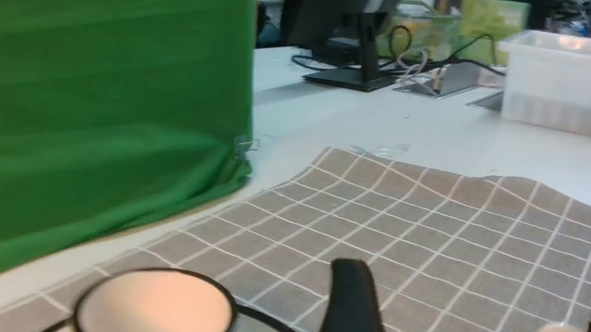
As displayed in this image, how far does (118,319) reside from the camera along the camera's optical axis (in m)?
0.265

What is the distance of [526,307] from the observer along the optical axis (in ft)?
1.525

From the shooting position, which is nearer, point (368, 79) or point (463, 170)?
point (463, 170)

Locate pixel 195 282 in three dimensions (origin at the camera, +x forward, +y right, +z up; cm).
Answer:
(28.6, -5.2, -6.0)

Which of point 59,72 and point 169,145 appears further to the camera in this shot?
point 169,145

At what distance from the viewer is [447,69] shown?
137.0 cm

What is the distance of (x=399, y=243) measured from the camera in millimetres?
549

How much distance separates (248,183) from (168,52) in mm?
198

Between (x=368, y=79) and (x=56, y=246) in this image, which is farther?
(x=368, y=79)

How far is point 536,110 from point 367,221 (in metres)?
0.676

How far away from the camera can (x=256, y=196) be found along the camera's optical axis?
61.5 cm

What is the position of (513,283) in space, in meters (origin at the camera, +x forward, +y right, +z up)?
(0.500, 0.190, -0.103)

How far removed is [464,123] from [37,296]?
2.832 ft

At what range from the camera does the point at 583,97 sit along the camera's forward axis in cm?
105.5

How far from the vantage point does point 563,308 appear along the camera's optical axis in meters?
0.472

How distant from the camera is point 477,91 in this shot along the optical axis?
1.410 metres

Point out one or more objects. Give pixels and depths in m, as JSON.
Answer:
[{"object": "black-rimmed cup", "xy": [156, 313], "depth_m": 0.277}]

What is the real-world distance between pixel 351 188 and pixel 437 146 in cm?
28.8
